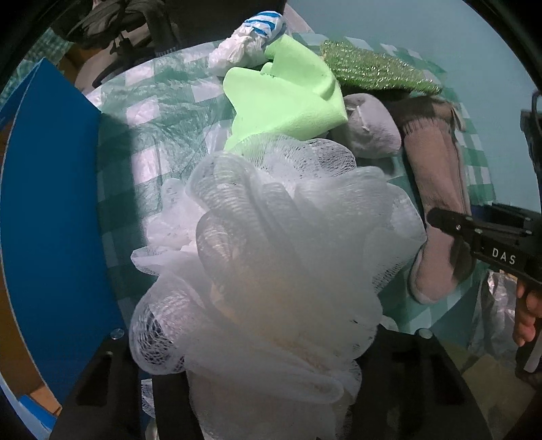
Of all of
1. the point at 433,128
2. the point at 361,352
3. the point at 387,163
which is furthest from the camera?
the point at 387,163

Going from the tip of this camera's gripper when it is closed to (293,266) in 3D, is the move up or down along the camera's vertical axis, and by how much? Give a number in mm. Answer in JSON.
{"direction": "up", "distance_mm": 22}

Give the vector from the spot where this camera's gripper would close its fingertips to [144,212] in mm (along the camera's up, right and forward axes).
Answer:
(49, -111, 30)

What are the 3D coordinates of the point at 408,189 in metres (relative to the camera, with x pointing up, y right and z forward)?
(0.045, 0.162, 0.201)

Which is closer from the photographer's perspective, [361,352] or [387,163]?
[361,352]

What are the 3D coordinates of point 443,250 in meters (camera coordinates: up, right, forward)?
(-0.024, 0.180, 0.158)

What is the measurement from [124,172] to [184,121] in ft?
0.25

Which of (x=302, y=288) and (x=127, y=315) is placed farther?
(x=127, y=315)

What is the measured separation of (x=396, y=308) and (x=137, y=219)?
28.2cm

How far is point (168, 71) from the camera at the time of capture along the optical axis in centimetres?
16.5

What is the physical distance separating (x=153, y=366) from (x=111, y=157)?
0.20 m

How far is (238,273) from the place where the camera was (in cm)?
6.9

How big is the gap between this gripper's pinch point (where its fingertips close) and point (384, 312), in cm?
15.0

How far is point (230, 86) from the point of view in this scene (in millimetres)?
151

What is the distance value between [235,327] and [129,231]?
153 millimetres

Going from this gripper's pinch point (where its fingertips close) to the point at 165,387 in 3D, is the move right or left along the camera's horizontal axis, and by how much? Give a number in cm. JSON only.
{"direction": "left", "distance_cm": 3.5}

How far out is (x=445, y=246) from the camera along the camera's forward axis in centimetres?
15.7

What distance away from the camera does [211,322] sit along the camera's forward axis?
0.06 m

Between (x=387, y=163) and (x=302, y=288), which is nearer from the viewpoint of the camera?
(x=302, y=288)

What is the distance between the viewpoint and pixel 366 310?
0.221ft

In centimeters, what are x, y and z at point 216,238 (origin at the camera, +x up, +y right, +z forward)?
(-0.4, -1.9, 7.3)

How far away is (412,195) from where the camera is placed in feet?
0.66

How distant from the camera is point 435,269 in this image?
0.541 ft

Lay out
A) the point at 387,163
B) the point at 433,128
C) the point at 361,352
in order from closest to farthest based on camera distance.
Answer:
the point at 361,352
the point at 433,128
the point at 387,163

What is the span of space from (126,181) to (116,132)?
0.06m

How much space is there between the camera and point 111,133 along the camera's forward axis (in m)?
0.15

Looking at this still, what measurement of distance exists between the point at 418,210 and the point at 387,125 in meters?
0.11
